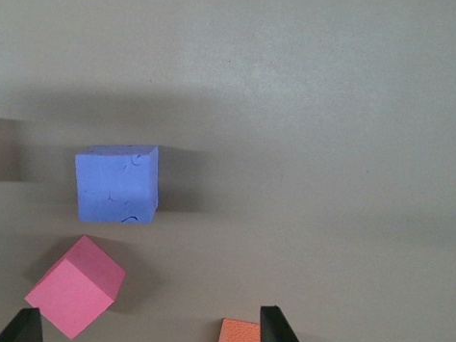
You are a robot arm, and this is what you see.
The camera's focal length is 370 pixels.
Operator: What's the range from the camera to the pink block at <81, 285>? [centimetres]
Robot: about 33.2 centimetres
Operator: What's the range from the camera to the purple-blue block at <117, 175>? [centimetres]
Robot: about 30.8 centimetres
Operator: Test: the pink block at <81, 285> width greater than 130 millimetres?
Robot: no
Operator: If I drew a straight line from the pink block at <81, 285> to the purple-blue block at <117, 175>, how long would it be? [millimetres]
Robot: about 107 millimetres
